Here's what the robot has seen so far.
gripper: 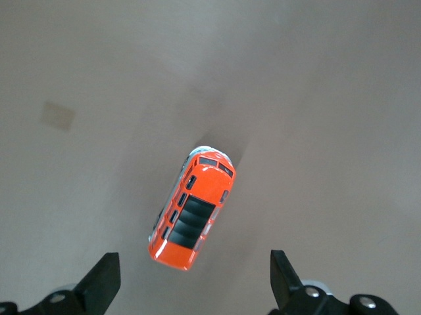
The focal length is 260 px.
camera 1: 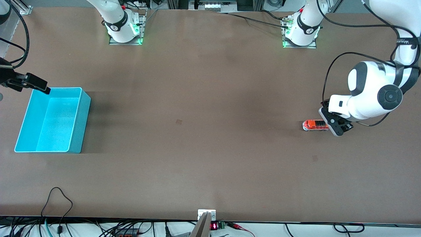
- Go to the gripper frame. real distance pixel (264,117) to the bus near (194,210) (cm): 12.8
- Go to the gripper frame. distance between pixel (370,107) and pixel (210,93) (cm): 19.0
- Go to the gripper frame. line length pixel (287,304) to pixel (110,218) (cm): 23.0
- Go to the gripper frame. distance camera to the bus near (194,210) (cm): 23.9
